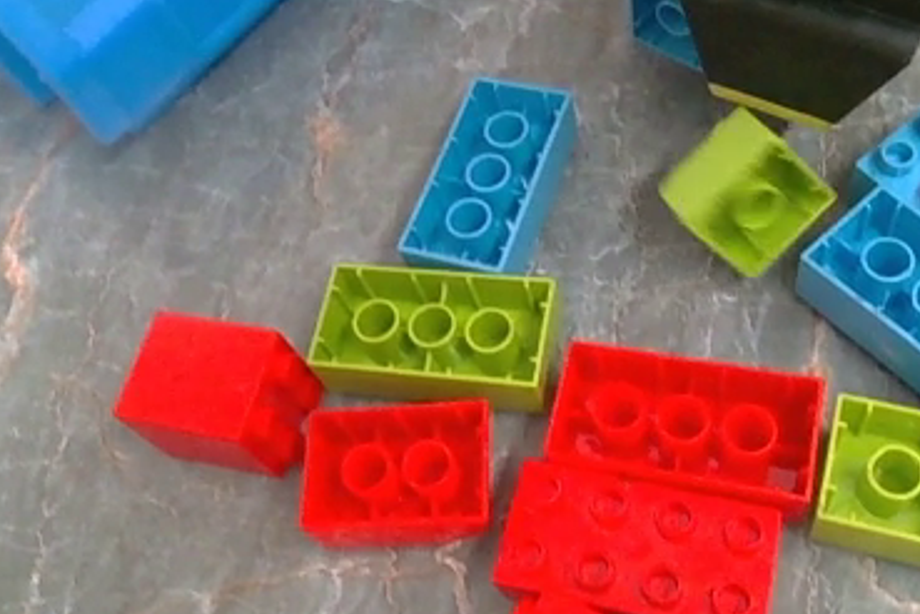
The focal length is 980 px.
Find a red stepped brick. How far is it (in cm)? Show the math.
Pixel: (676, 560)
Edge pixels: (504, 526), (772, 583)
Apparent span = √((772 - 504)² + (583 - 526)²) = 274 px
True span ≈ 6.4 cm
Distance from the camera = focal length · true span / apparent span = 980 · 6.4 / 274 = 22.9 cm
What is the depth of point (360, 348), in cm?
27.2
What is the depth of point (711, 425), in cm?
24.2
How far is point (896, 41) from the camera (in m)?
0.223
